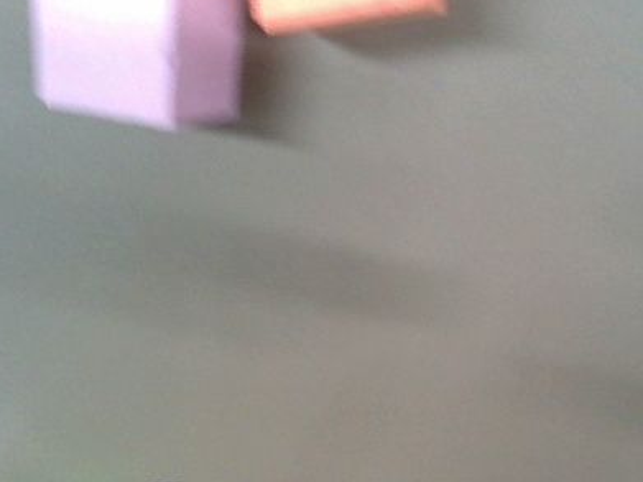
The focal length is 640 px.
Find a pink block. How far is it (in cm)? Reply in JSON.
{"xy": [135, 28], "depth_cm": 24.3}
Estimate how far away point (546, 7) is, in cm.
26.7
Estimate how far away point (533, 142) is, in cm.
28.6
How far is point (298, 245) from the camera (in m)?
0.33
